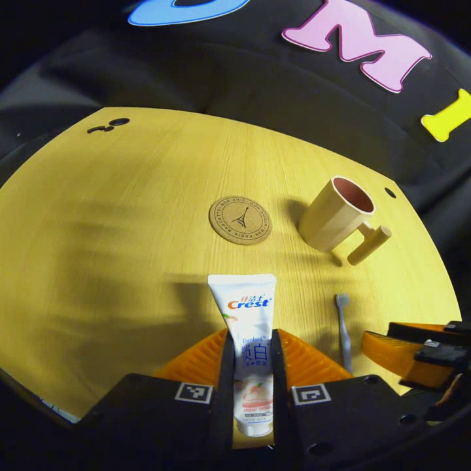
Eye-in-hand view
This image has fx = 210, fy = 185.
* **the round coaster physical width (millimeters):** 85
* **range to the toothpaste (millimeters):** 110
